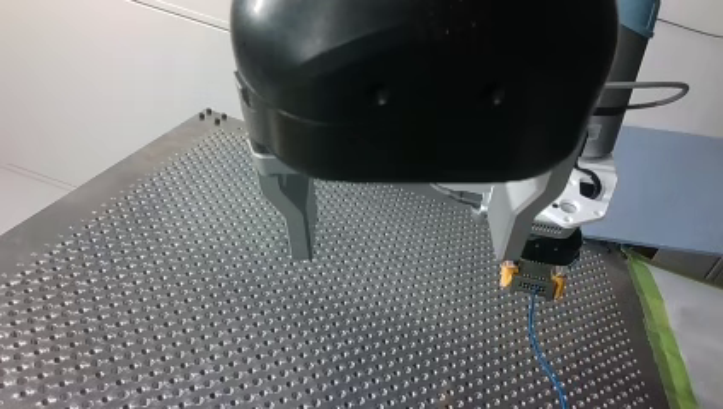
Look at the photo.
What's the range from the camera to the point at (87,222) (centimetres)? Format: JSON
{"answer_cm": 63.0}
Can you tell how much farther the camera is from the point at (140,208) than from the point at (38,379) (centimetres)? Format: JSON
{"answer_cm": 23.6}
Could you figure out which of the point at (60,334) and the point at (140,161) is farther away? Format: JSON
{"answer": "point at (140,161)"}
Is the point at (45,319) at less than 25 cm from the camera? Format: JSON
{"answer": false}
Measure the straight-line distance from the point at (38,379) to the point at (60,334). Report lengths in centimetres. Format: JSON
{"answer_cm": 5.2}
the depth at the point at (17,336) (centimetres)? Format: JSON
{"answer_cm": 47.5}
